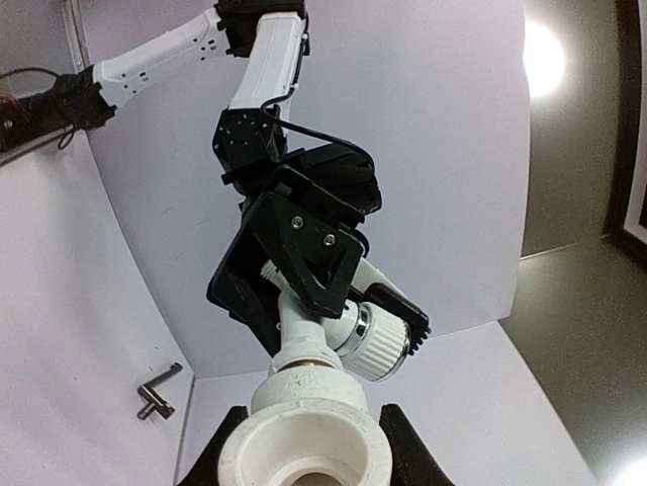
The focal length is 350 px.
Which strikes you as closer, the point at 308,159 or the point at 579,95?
the point at 308,159

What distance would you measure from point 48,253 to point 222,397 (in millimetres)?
631

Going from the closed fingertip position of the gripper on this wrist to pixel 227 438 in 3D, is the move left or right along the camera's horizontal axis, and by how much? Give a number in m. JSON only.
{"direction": "left", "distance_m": 0.023}

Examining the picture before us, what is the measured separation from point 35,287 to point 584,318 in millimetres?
1512

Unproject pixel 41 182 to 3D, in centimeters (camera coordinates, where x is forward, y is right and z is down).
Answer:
(44.2, -44.8, -9.9)

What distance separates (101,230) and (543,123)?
1420 millimetres

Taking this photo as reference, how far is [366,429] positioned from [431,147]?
0.72 m

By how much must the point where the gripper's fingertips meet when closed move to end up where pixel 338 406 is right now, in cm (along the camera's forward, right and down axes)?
(-2.3, 0.3, -1.5)

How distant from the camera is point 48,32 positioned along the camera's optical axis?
42.4 centimetres

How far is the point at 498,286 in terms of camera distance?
2.970 feet

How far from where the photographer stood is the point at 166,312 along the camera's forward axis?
0.82 m

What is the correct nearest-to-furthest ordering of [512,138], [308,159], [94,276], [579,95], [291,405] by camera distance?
[291,405], [308,159], [94,276], [512,138], [579,95]

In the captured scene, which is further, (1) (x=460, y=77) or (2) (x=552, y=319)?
(2) (x=552, y=319)

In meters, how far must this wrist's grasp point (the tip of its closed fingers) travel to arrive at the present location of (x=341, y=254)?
0.11

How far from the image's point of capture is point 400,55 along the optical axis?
1.974 feet

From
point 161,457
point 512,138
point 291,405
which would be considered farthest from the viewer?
point 512,138

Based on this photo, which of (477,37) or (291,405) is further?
(477,37)

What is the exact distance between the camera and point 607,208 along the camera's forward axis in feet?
4.15

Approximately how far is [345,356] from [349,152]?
0.19 metres

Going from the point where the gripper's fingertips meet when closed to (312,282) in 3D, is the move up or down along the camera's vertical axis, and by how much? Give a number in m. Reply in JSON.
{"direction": "up", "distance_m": 0.034}

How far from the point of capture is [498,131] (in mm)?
691

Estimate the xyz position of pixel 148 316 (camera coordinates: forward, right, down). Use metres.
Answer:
(0.744, -0.395, 0.171)

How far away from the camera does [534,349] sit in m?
0.94

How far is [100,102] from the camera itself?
39.8 centimetres

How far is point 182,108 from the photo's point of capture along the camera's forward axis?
61.0 centimetres

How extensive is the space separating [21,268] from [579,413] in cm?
125.3

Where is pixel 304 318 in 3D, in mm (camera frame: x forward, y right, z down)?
(143, -5, 31)
